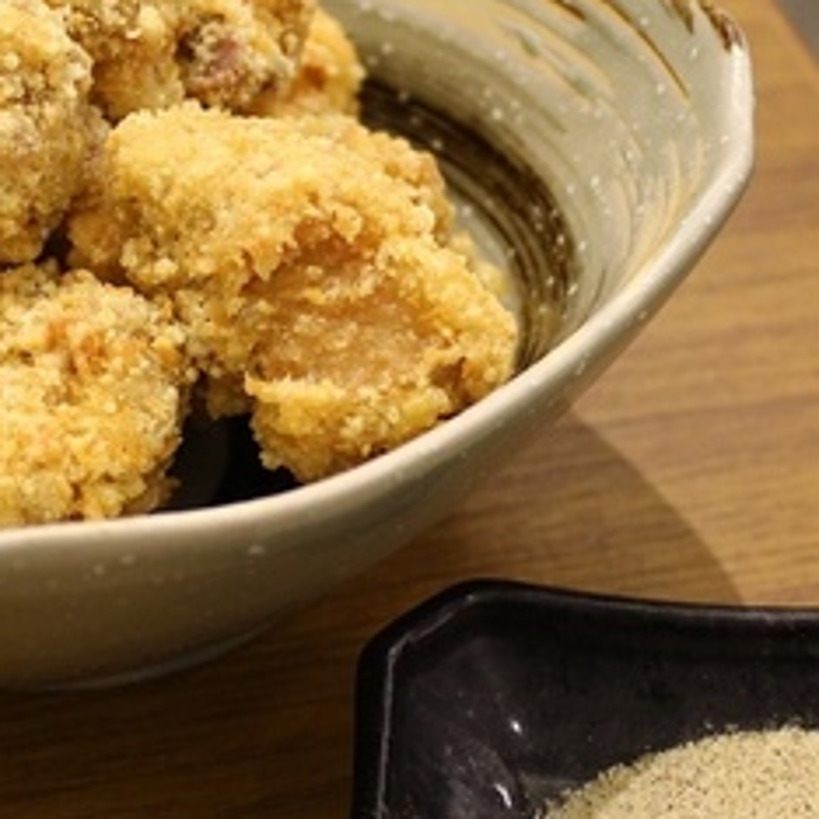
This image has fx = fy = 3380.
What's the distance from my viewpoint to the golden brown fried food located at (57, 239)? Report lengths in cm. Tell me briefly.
Depth: 42.2 centimetres.
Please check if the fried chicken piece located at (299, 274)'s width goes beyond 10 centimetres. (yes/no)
No.
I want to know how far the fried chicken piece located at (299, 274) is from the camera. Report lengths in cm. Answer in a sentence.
I'd say 40.5 centimetres.
